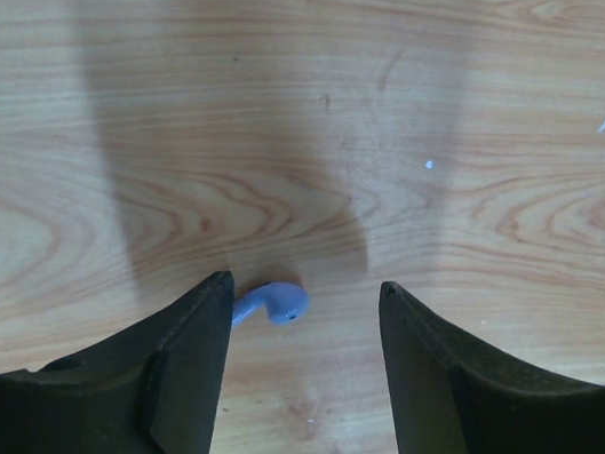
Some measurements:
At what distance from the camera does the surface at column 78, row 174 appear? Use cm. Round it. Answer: 13
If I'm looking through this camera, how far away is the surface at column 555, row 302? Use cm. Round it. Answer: 19
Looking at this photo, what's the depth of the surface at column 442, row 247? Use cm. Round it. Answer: 16
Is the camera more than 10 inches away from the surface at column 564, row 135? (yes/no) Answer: no
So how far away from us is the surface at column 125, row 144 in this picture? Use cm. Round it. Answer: 13
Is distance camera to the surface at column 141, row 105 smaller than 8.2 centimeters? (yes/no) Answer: no
